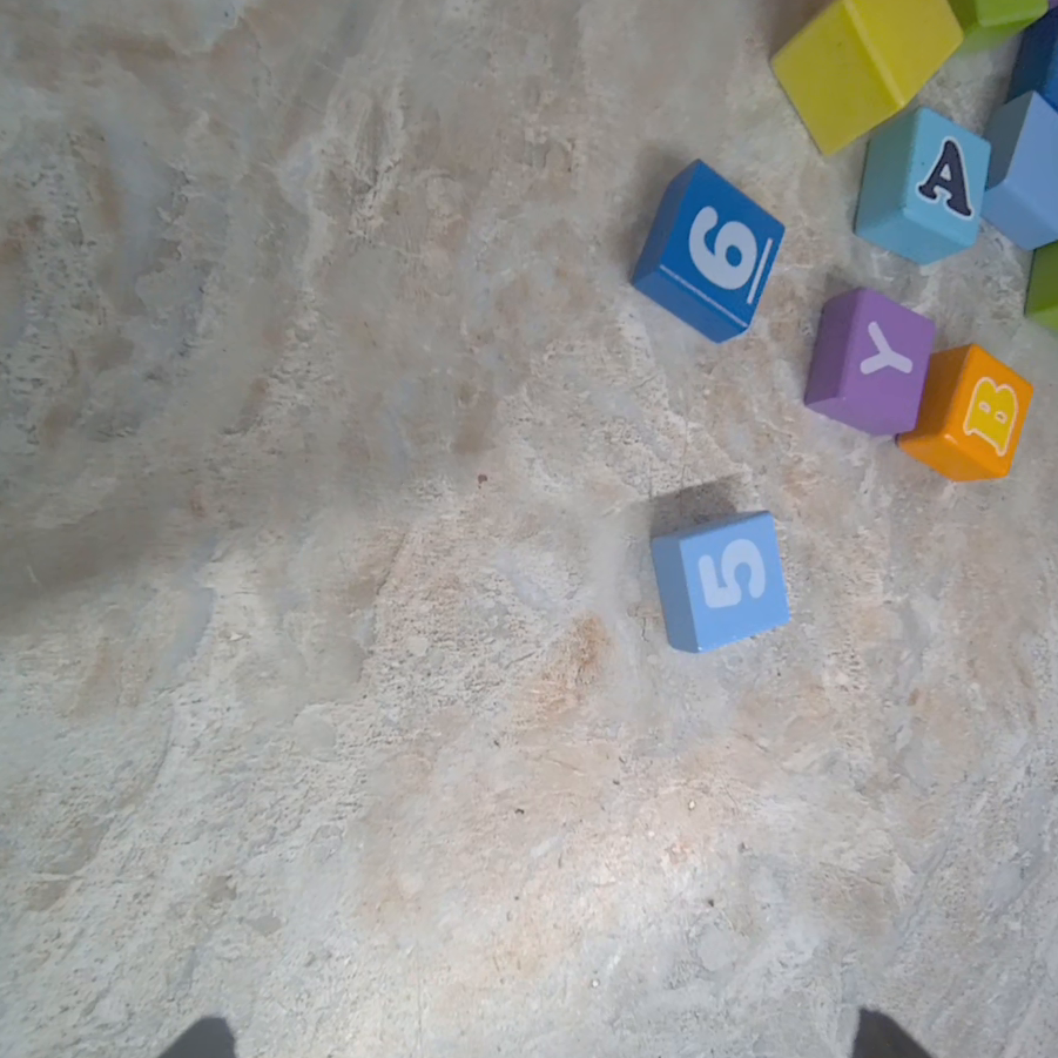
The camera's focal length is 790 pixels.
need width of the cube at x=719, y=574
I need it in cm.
Best guess: 3.3 centimeters.
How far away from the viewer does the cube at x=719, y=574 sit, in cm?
Depth: 20.3 centimeters.
